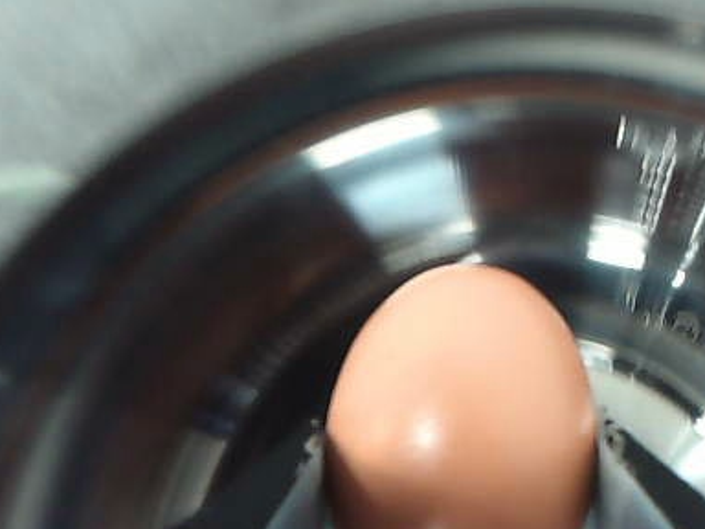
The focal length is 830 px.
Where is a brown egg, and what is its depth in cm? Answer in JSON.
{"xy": [463, 414], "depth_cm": 11.1}
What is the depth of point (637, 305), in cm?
23.1
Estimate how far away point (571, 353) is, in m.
0.13
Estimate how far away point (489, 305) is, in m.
0.12
